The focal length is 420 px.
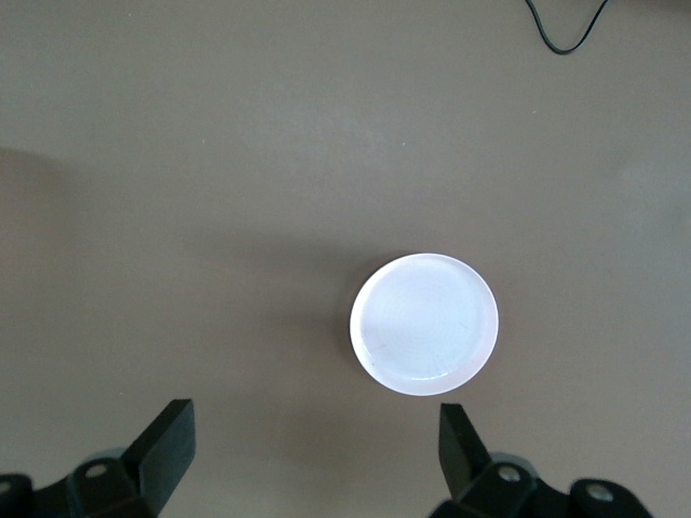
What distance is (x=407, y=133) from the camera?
50.1 cm

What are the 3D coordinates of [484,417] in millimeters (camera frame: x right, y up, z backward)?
(183, -211, -560)

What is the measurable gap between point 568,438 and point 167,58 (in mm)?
707

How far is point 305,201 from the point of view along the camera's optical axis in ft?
1.68

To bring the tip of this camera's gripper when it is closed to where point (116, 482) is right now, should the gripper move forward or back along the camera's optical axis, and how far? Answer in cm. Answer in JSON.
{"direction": "back", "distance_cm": 6.1}

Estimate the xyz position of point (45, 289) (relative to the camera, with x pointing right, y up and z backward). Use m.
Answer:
(-0.386, -0.037, -0.529)

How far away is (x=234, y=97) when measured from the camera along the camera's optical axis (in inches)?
19.42

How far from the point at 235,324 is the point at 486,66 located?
0.44m

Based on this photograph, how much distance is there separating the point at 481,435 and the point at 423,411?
0.285 ft

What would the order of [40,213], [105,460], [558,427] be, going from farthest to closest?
[558,427], [40,213], [105,460]

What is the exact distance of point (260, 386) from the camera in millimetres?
551

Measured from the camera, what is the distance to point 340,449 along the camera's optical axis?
56.6 cm

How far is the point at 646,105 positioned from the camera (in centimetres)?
49.7

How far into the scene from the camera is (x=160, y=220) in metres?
0.52

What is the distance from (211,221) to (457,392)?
0.39m

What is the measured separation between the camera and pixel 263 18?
1.573ft

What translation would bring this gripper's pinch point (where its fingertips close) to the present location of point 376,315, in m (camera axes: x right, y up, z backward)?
(0.046, -0.010, -0.366)

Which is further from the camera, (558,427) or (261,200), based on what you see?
(558,427)

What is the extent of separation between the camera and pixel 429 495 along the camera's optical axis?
1.896ft

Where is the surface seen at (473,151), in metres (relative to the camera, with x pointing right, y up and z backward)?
(0.152, 0.132, -0.505)

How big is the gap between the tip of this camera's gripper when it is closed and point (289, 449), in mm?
453

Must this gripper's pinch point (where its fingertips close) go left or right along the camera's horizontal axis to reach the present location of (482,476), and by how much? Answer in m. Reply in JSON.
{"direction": "right", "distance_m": 0.045}

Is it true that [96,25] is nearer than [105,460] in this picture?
No

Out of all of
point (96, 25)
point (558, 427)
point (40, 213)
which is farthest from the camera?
point (558, 427)

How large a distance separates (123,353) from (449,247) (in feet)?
1.45
